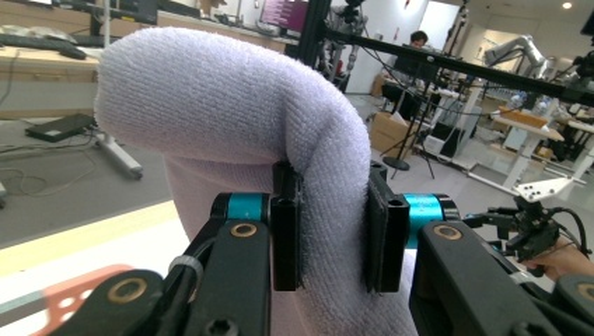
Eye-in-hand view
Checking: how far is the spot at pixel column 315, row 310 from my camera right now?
~8.5 cm

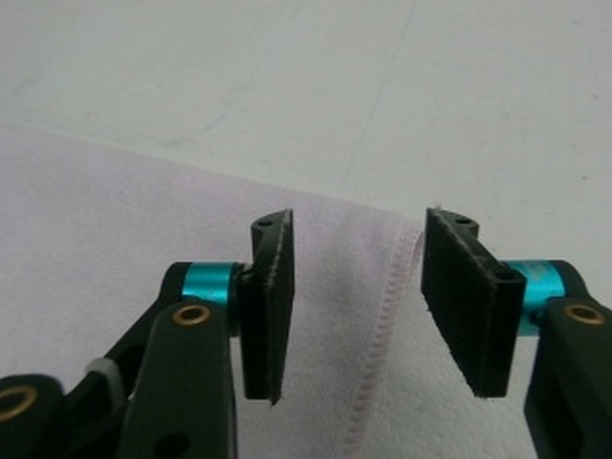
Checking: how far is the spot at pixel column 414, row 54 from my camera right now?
~22.6 cm

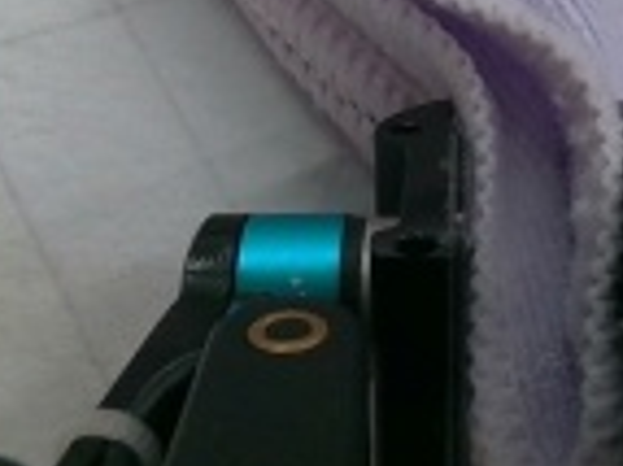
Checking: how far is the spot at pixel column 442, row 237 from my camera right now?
~7.2 cm

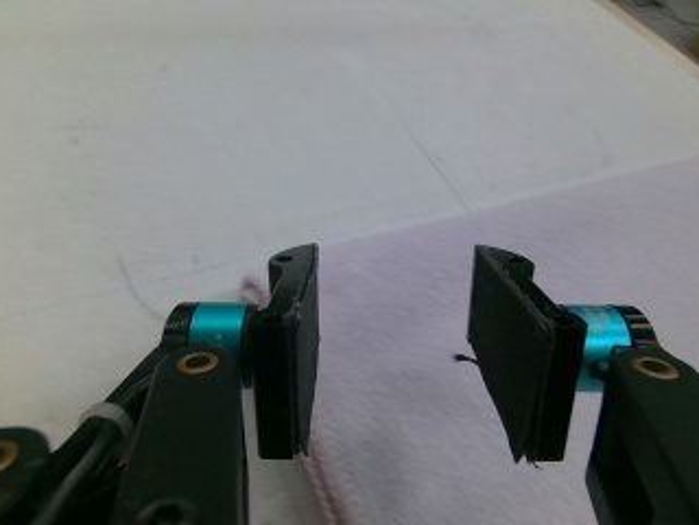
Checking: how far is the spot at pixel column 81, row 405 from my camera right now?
~12.6 cm

